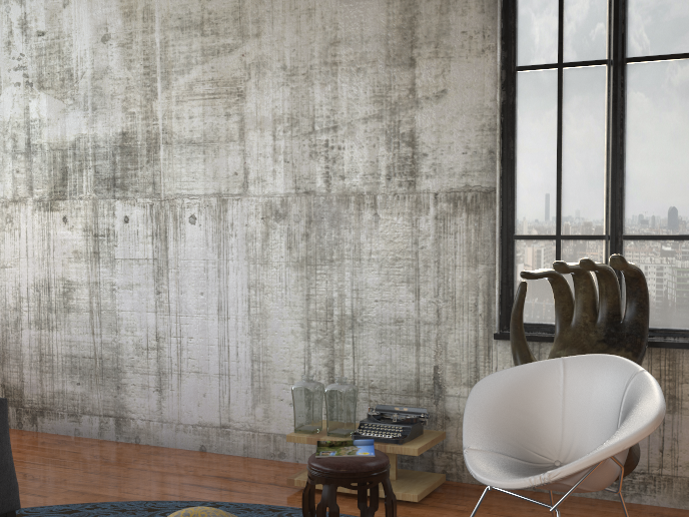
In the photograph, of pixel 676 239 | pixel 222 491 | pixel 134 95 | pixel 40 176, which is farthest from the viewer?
pixel 40 176

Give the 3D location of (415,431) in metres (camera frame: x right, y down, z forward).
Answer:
(0.43, 1.05, 5.33)

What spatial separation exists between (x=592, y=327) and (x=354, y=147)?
202 centimetres

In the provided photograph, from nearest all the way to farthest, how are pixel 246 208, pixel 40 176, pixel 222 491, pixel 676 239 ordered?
pixel 676 239 → pixel 222 491 → pixel 246 208 → pixel 40 176

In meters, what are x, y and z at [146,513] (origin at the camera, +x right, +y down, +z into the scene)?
(-1.13, 1.46, 5.08)

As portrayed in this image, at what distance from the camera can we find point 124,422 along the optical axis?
22.4 feet

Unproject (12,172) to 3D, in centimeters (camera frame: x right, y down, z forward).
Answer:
(-265, -68, 724)

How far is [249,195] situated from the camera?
20.5ft

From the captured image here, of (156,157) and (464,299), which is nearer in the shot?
(464,299)

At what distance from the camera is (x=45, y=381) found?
7.16 m

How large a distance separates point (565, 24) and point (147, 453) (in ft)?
13.5

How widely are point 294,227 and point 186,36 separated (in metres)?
1.62

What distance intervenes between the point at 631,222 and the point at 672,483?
1.54 m

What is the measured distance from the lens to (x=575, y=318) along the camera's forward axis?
4.85 metres

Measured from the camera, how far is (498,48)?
17.9 ft

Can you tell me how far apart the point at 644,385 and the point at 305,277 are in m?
2.83

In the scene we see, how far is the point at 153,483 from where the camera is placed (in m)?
5.70

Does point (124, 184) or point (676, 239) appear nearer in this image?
point (676, 239)

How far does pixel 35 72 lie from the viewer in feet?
23.3

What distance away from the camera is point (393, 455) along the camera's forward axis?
5406mm

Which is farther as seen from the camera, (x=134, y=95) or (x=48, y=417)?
(x=48, y=417)

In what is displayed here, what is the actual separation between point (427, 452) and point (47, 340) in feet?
10.8

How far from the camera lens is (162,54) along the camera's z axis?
6.54 meters
